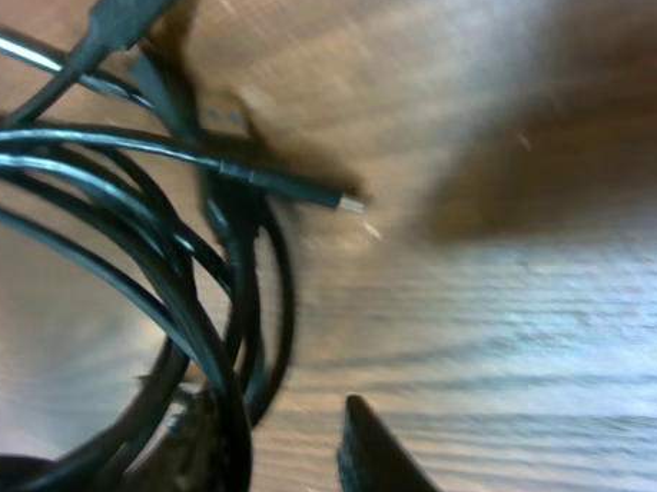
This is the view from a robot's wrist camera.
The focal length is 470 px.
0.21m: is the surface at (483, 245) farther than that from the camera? no
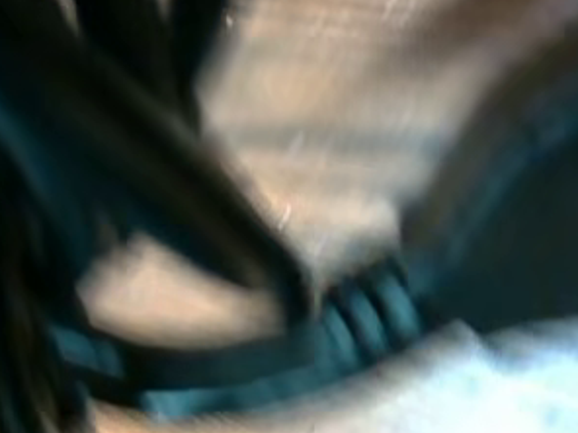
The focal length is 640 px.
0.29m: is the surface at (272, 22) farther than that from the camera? no
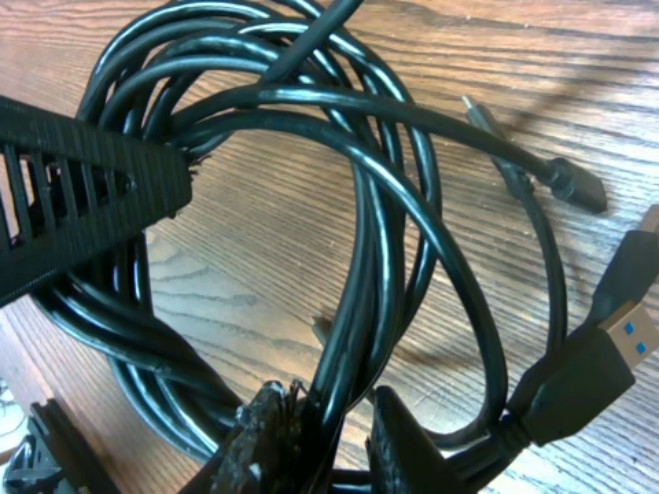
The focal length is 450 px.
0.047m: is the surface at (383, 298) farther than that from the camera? yes
